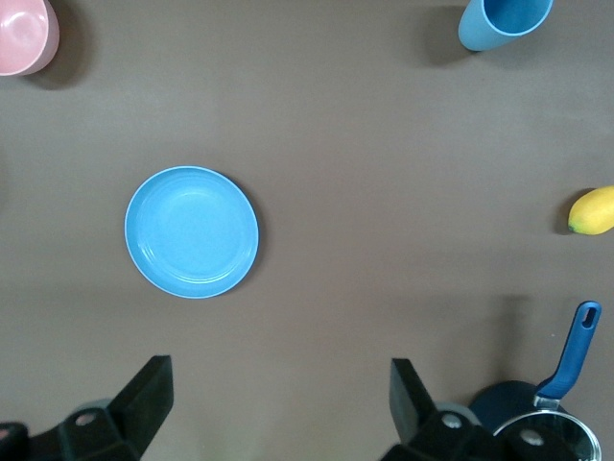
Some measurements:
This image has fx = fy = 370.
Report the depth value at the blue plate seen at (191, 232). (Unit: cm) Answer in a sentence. Along the camera's viewing axis, the blue plate seen at (191, 232) is 56.1 centimeters out.
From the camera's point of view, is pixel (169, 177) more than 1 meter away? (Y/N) N.
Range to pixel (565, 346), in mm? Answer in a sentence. The z-distance from the camera to pixel (565, 346) is 502 millimeters.
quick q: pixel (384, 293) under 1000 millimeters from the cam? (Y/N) Y.
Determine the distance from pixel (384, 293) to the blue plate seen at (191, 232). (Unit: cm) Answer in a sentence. Taking depth into account, pixel (384, 293) and the blue plate seen at (191, 232) are 31.1 centimeters apart.
